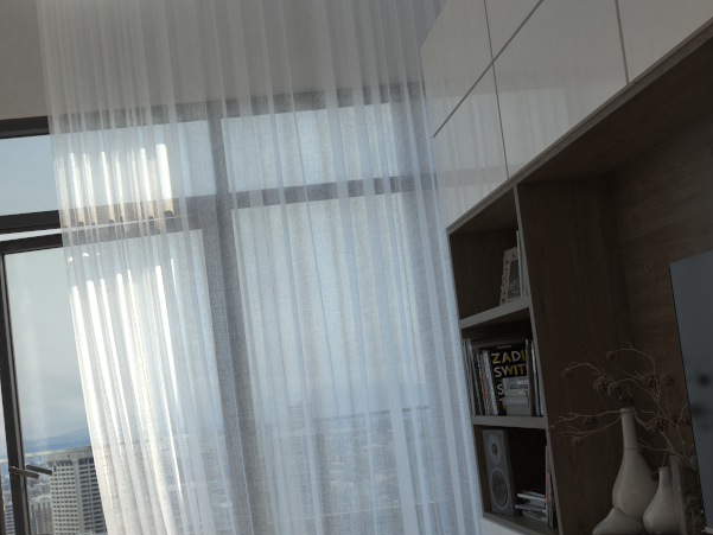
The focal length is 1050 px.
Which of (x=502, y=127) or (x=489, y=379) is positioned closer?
(x=502, y=127)

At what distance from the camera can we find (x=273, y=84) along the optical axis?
487 cm

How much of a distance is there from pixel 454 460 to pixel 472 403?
1.51ft

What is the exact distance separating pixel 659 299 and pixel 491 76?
914mm

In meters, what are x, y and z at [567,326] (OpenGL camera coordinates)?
(0.67, -0.19, -3.38)

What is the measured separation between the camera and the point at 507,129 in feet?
11.1

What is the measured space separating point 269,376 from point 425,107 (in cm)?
145

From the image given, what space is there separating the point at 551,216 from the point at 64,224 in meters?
2.26

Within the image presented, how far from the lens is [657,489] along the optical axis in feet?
9.94

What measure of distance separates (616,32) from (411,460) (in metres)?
2.59

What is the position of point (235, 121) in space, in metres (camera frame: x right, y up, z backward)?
(-0.55, 0.66, -4.79)

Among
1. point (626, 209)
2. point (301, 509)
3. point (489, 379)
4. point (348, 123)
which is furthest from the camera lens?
point (348, 123)

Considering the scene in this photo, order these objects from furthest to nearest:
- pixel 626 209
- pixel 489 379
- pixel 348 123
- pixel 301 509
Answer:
pixel 348 123 → pixel 301 509 → pixel 489 379 → pixel 626 209

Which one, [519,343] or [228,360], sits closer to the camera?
[519,343]

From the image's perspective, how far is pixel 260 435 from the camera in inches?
178

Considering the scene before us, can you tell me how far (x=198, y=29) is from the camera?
483 cm

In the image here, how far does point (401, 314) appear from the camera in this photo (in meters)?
4.70

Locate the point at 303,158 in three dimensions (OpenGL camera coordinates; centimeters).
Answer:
(-25, 50, -484)

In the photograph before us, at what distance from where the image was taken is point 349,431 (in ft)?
15.4

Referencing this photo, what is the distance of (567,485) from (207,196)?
6.90ft

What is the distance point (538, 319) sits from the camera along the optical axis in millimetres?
3371

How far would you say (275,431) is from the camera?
4.62 metres

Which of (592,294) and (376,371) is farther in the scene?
(376,371)
